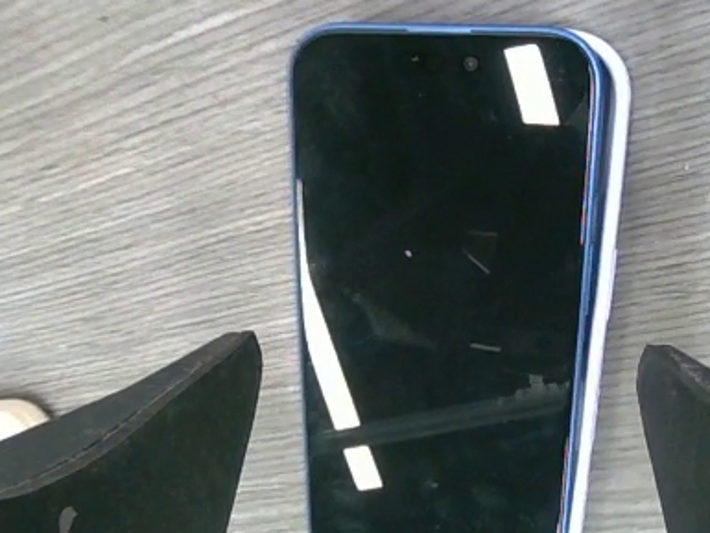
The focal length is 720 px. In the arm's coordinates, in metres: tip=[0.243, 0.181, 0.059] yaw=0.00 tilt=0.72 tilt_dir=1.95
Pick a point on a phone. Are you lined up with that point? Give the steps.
Phone: at (458, 150)
Where the gripper would land if lowered straight down: (478, 332)
Gap right in the image ≈ -0.004 m
Gap up in the image ≈ 0.042 m
Image right, in the arm's axes = (cos(yaw), sin(yaw)) = (cos(0.00), sin(0.00)) = (1.000, 0.000)
Image up, in the arm's axes = (-sin(yaw), cos(yaw)) = (0.000, 1.000)
Move = gap right × image right + gap up × image up = -0.004 × (1.000, 0.000) + 0.042 × (0.000, 1.000) = (-0.004, 0.042) m
Goal = tip + move = (0.243, 0.181) + (-0.004, 0.042) = (0.239, 0.223) m
Length of the move = √((-0.004)² + 0.042²) = 0.042 m
Lined up (within 0.02 m)? 0.042 ≥ 0.02, so no
